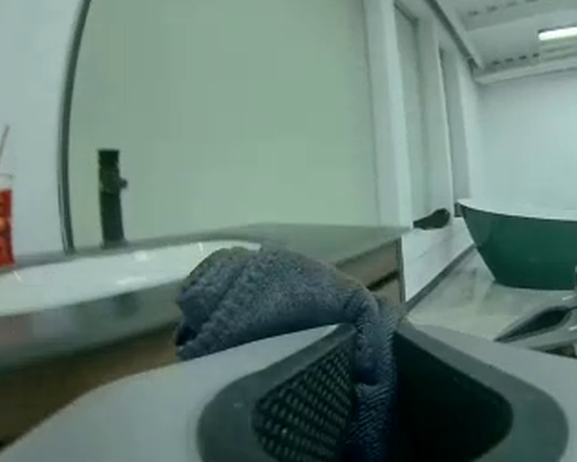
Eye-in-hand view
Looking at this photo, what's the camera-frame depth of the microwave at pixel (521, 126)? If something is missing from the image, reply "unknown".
unknown

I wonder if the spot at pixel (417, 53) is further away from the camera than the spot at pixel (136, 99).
yes

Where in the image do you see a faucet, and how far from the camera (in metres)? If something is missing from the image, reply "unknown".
(112, 199), 0.50 m

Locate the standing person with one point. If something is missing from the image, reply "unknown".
unknown

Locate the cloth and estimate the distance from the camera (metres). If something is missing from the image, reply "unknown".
(278, 294), 0.10 m

